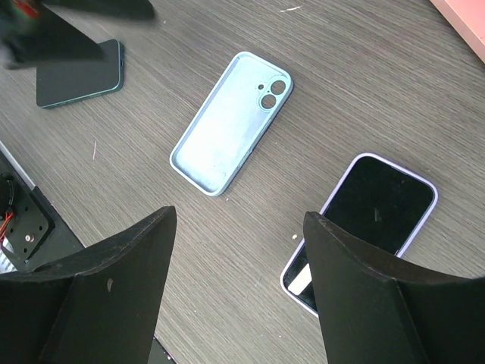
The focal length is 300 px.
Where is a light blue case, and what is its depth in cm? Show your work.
Position in the image: (231, 121)
Opposite edges: (191, 182), (270, 63)
Size in the image = √((270 - 191)² + (182 - 63)²) = 143 px
Real size ≈ 15.4 cm
Distance = focal length × real size / size in the image = 300 × 15.4 / 143 = 32.3 cm
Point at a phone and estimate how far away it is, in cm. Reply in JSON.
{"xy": [64, 83], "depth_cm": 40.5}
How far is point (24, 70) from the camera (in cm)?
44.8
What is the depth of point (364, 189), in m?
0.261
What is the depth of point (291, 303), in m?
0.284
